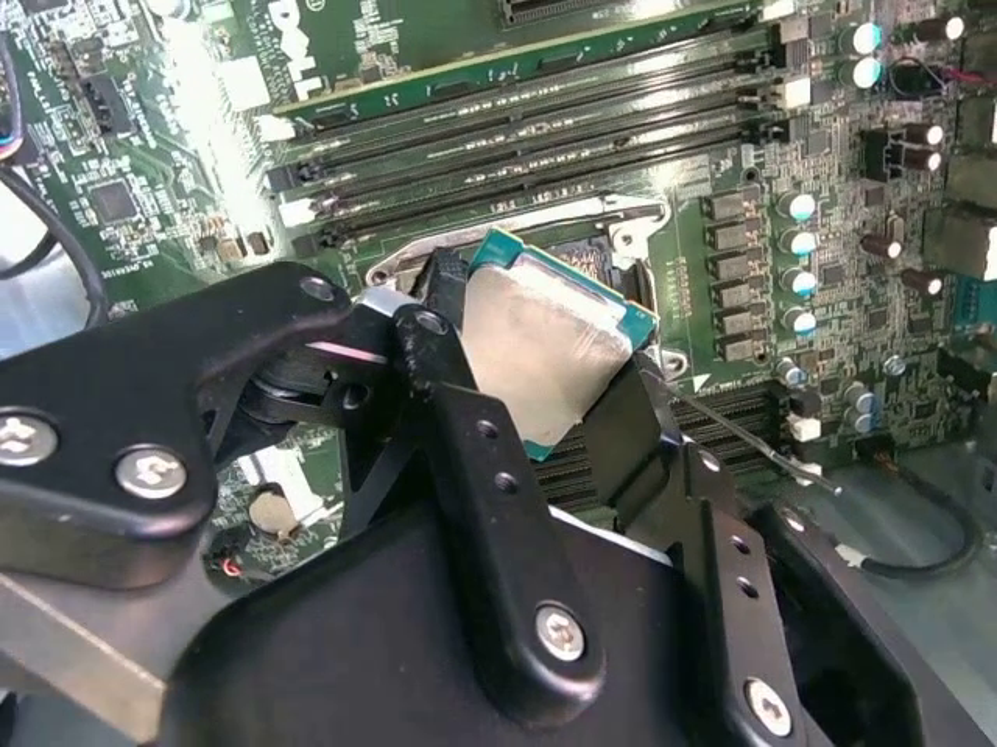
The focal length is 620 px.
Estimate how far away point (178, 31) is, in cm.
17.5
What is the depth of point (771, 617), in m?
0.082
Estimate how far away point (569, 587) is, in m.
0.067
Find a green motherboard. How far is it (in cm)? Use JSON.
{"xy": [683, 148], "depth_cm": 19.4}
